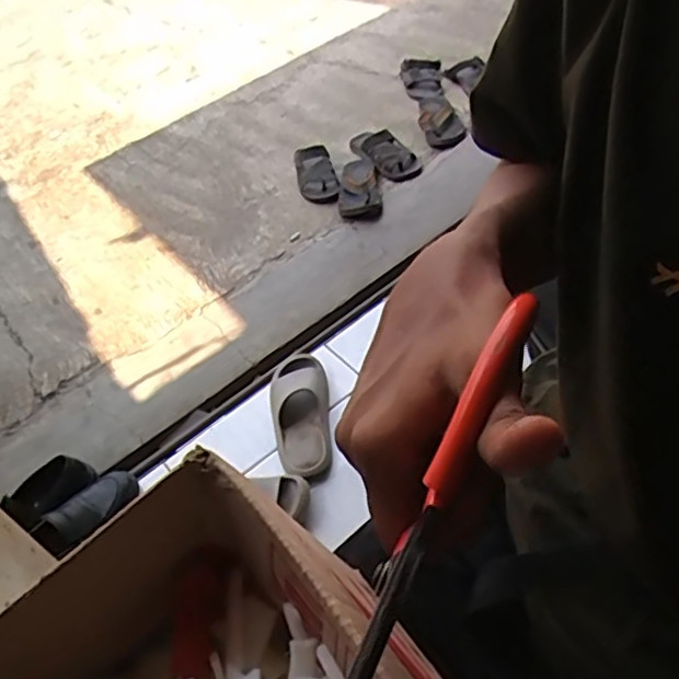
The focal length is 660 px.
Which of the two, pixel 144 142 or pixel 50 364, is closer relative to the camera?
pixel 50 364

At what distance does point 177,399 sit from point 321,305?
365 millimetres

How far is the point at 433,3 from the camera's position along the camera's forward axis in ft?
8.114

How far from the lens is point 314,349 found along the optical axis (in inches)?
53.10

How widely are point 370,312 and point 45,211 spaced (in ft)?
3.451

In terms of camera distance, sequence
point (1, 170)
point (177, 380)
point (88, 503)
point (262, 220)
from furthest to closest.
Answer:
point (1, 170), point (262, 220), point (177, 380), point (88, 503)

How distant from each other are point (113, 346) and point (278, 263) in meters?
0.422

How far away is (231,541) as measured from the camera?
0.962 feet

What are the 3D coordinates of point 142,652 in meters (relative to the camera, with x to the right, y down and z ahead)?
(-0.093, 0.148, 0.312)

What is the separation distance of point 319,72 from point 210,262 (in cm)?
97.4

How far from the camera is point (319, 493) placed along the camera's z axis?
44.73 inches

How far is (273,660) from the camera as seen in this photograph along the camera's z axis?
0.935ft

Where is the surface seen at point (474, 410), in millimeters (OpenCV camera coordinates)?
(43, 23, 211)

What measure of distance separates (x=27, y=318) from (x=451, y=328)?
152.9 centimetres

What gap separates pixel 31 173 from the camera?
204.4 centimetres

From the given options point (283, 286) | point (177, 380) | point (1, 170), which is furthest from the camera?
point (1, 170)

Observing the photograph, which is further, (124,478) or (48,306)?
(48,306)

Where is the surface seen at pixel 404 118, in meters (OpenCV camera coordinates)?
(0.188, -0.637, 1.906)

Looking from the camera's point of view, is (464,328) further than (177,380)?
No

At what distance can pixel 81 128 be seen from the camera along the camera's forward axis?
222.0cm

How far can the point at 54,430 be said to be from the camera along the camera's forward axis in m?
1.300

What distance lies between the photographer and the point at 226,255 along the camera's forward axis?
5.372 feet

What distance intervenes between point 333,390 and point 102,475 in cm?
45.3
